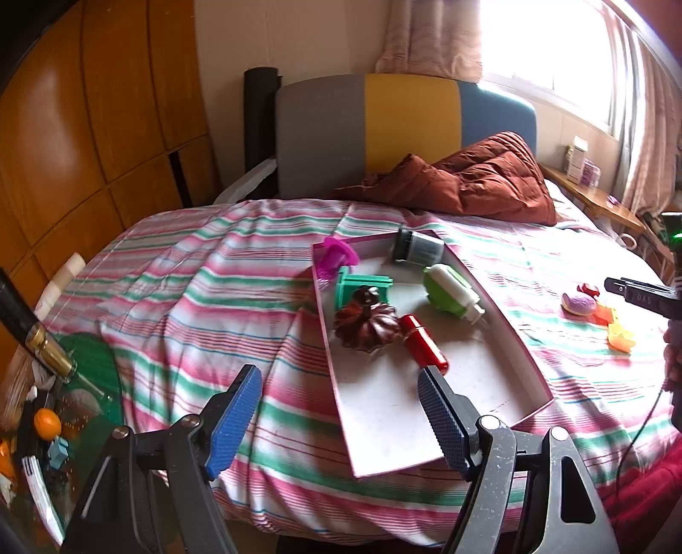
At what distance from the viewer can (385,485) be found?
0.542 ft

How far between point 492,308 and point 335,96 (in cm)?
99.6

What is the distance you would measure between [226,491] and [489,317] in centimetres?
32.0

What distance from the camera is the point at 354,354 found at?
10.17 inches

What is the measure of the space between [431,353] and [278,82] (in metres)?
1.304

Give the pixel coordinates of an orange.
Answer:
(46,422)

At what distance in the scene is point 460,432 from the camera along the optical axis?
0.228ft

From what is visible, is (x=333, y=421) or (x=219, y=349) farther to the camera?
(x=219, y=349)

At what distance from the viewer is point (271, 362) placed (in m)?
0.262

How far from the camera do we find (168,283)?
38.3 centimetres

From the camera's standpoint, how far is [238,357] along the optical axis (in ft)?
0.874

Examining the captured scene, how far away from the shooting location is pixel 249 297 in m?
0.340

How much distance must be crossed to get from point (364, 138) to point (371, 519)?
1079 millimetres

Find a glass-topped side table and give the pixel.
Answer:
(63, 409)

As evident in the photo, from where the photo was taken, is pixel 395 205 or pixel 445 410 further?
pixel 395 205

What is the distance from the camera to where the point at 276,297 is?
336 millimetres

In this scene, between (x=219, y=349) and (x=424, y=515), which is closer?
(x=424, y=515)

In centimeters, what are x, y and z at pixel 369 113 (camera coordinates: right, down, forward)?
(11.7, -70.9, 82.3)

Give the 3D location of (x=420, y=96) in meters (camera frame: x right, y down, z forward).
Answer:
(0.311, -0.775, 0.750)
